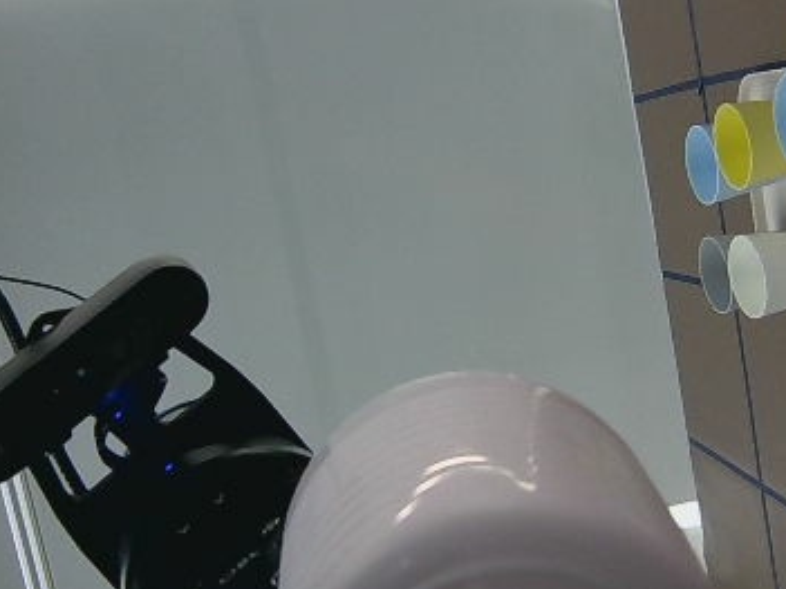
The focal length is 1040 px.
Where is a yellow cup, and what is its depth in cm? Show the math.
Pixel: (746, 137)
Endpoints: (736, 104), (763, 185)
Size in pixels = sqrt((763 - 736)^2 + (185 - 104)^2) = 85 px
Physical size: about 7.3 cm
Depth = focal length * physical size / size in pixels = 1040 * 7.3 / 85 = 89.3 cm
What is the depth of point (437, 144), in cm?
218.8
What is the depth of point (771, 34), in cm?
97.6
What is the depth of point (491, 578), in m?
0.14
